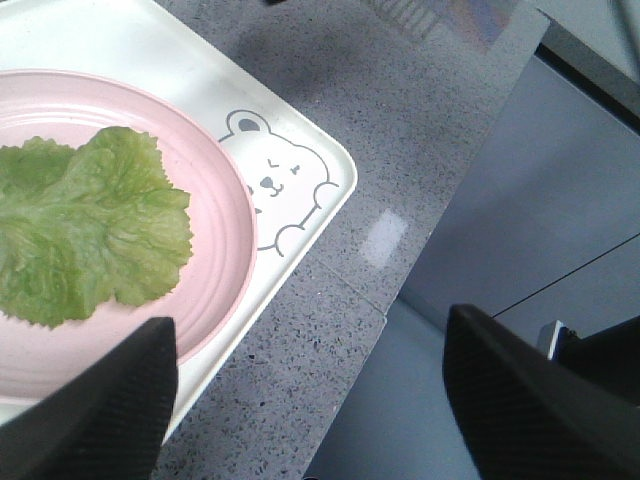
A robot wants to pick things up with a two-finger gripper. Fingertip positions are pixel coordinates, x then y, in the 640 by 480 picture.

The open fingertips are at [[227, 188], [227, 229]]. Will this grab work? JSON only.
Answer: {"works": false, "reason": "too_narrow"}

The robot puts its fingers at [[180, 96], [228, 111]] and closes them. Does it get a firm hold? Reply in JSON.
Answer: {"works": false, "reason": "misses"}

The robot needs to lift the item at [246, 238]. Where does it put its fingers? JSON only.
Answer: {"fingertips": [[196, 210], [257, 211]]}

